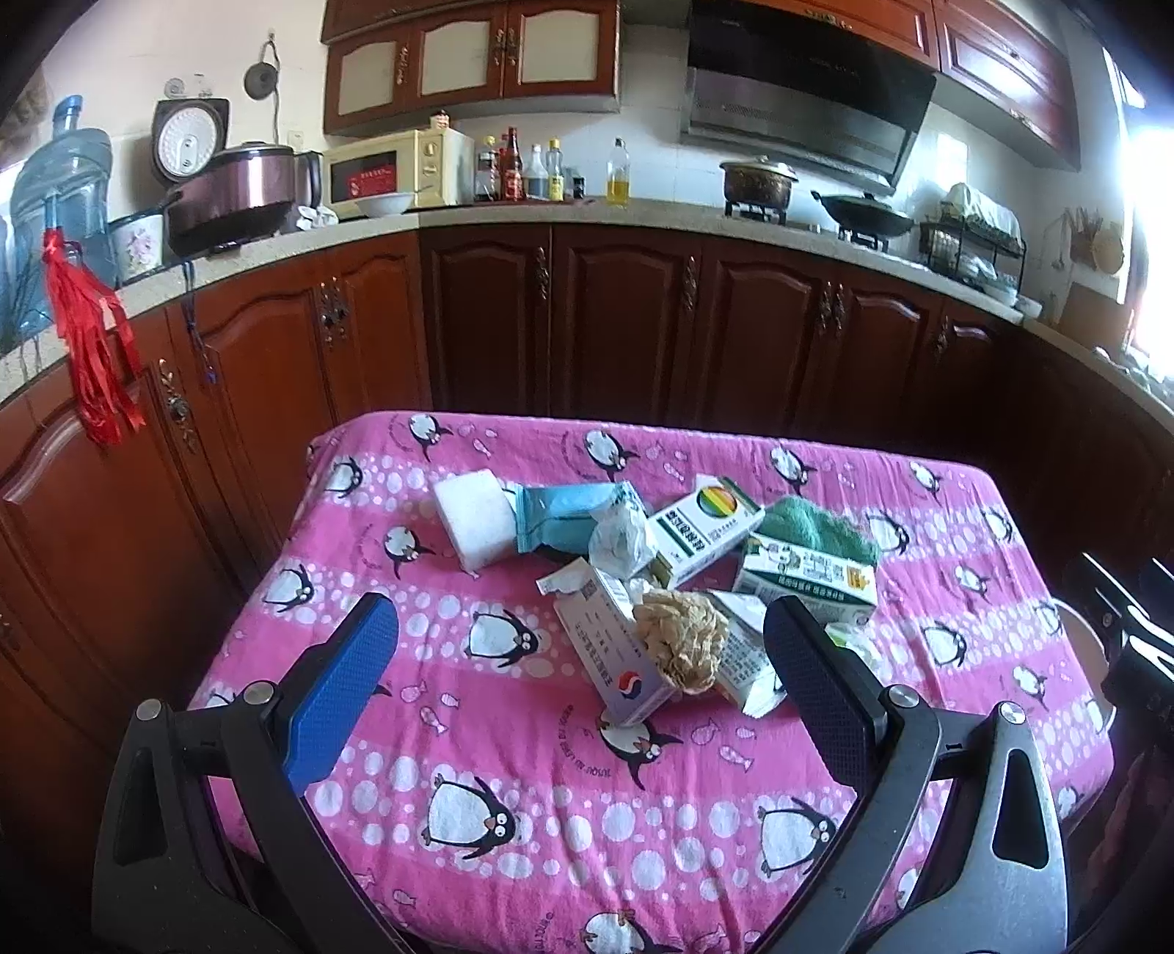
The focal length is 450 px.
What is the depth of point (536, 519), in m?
0.368
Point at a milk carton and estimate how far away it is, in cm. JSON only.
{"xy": [807, 579], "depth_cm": 31.3}
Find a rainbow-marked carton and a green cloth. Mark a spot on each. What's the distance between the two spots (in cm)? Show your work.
Rainbow-marked carton: at (700, 531), depth ≈ 34.1 cm
Green cloth: at (815, 529), depth ≈ 35.1 cm
Gap across the image ≈ 10.9 cm
Depth gap = 35.1 - 34.1 = 1.0 cm
Total distance = √(gap across the image² + depth gap²) = √(10.9² + 1.0²) = 10.9 cm
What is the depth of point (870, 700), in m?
0.066
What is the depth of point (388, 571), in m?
0.356
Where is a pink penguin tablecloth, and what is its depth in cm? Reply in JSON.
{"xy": [513, 742], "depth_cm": 24.4}
